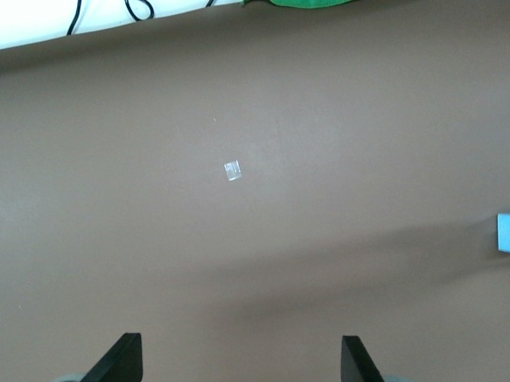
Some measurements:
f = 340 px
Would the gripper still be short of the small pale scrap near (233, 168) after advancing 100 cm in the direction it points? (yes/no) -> No
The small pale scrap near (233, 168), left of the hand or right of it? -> left
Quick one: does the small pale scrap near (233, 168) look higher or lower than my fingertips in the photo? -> Higher
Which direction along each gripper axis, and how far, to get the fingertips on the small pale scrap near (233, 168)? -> Left 4.4 cm, then up 10.3 cm, then forward 43.2 cm
